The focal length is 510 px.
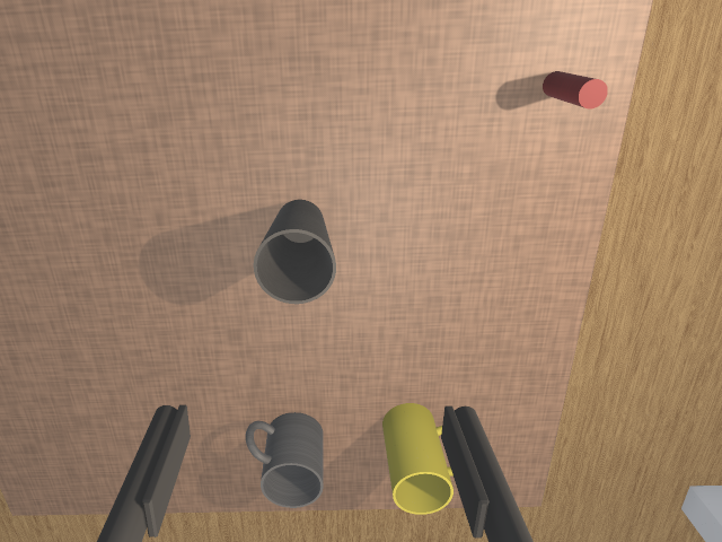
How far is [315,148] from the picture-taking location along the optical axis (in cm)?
50.6

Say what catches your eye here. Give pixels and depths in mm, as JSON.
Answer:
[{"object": "cylinder", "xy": [575, 89], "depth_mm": 434}, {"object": "mug", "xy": [415, 457], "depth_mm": 576}, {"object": "cup", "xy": [296, 255], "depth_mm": 521}]

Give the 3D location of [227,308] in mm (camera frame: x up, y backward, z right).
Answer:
(-44, -580, -156)

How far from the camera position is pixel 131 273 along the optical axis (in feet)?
1.811

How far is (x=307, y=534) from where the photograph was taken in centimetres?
196.6

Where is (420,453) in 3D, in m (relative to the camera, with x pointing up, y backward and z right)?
(-0.206, -0.582, 0.066)

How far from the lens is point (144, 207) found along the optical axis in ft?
1.704

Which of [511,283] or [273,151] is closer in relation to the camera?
[273,151]

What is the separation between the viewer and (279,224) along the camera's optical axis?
0.449 metres

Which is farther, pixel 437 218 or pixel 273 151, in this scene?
pixel 437 218

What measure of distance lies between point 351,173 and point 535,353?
319 mm

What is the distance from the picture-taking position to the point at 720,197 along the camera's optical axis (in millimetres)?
1455

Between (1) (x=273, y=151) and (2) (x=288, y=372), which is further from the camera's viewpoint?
(2) (x=288, y=372)

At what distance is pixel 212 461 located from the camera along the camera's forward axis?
0.683 metres

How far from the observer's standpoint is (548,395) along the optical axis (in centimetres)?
66.5

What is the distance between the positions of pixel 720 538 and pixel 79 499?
79.75 inches

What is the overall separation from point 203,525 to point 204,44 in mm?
1940

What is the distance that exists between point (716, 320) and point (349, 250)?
153.6 centimetres
